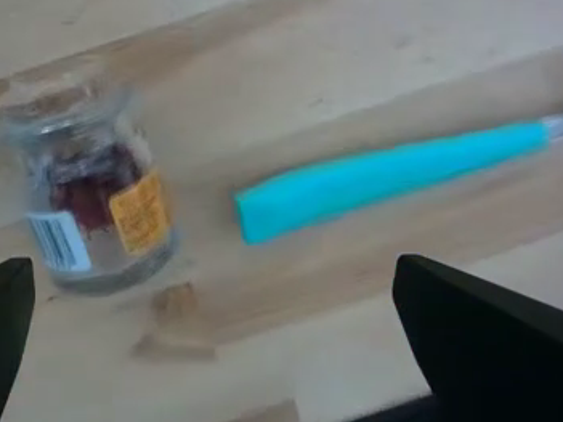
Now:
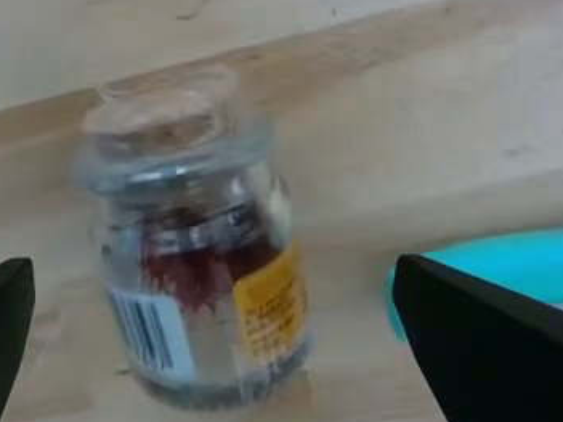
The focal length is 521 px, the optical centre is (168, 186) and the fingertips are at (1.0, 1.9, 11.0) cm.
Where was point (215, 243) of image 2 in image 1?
[95, 172]
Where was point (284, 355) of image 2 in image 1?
[154, 250]
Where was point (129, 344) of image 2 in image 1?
[45, 254]
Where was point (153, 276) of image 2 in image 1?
[55, 200]
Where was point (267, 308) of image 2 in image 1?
[135, 216]
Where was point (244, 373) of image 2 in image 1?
[127, 264]
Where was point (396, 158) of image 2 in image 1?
[232, 112]
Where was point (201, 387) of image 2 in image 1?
[97, 277]
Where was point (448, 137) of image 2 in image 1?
[266, 95]
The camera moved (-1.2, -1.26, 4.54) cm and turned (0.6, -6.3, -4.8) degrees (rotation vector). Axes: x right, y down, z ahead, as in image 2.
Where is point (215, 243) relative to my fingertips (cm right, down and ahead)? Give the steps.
Match in image 1: (95, 172)
Lens distortion: small
Without the rotation = (95, 172) rotated by (-0.6, 6.3, 4.8) degrees = (154, 174)
Parallax in y = 174 - 243 = -69 px
Pixels from centre = 174 - 186 = -12 px
Depth = (focal length · move down - pixels from centre · move ahead) / parallax = (521 · (-1.26) - (-12) · 4.54) / (-69) = (-656.46 - (-54.48)) / (-69) = -601.98 / (-69) = 8.7 cm
Right of the camera = (x - centre x) · depth / focal length = (215 - 168) · 8.7 / 521 = 0.8 cm
Down from the camera = (y - centre y) · depth / focal length = (243 - 186) · 8.7 / 521 = 1.0 cm
Offset = (right, down, depth) - fingertips = (0.8, 1.0, 8.7) - (1.0, 1.9, 11.0) = (-0.2, -0.9, -2.3) cm
Is that point where the fingertips would close? maybe
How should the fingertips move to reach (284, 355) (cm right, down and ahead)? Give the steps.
Match in image 1: (154, 250)
Lens distortion: small
Without the rotation = (154, 250) rotated by (-0.6, 6.3, 4.8) degrees = (206, 257)
Parallax in y = 257 - 355 = -98 px
Pixels from centre = 257 - 186 = 71 px
Depth = (focal length · move down - pixels from centre · move ahead) / parallax = (521 · (-1.26) - 71 · 4.54) / (-98) = (-656.46 - 322.34) / (-98) = -978.8 / (-98) = 10.0 cm
Right of the camera = (x - centre x) · depth / focal length = (284 - 168) · 10.0 / 521 = 2.2 cm
Down from the camera = (y - centre y) · depth / focal length = (355 - 186) · 10.0 / 521 = 3.2 cm
Offset = (right, down, depth) - fingertips = (2.2, 3.2, 10.0) - (1.0, 1.9, 11.0) = (1.2, 1.3, -1.0) cm
Is that point where the fingertips would close? yes
